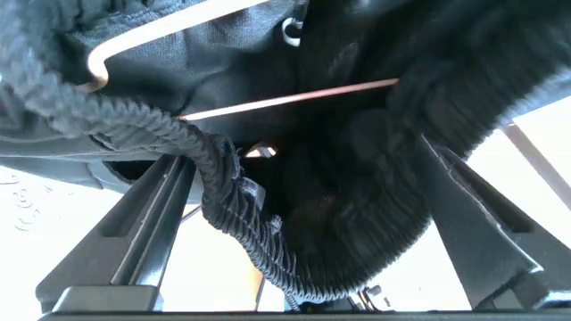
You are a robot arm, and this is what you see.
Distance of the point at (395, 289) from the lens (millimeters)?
946mm

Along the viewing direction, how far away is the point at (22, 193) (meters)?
0.399m

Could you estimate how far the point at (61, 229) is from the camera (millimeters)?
460mm

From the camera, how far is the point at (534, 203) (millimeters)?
1296mm

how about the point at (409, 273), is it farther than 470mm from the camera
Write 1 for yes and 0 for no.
1

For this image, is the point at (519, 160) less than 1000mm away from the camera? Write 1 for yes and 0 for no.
0

